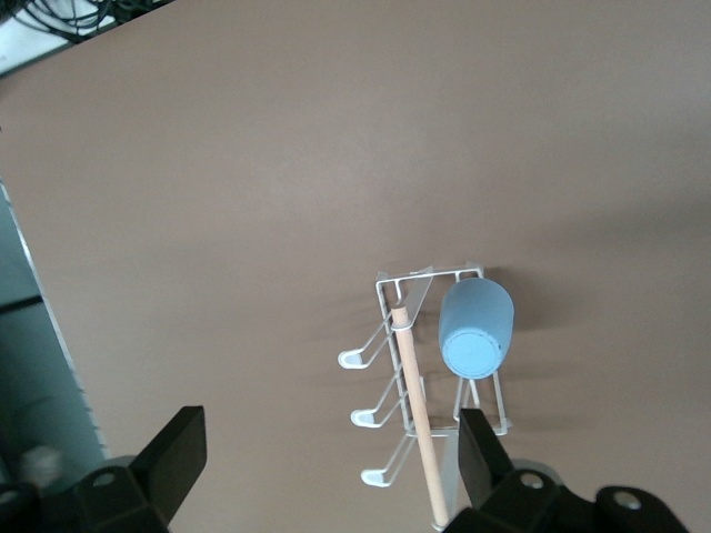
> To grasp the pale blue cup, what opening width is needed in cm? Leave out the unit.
6.7
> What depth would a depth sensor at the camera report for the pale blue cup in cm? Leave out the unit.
41.1
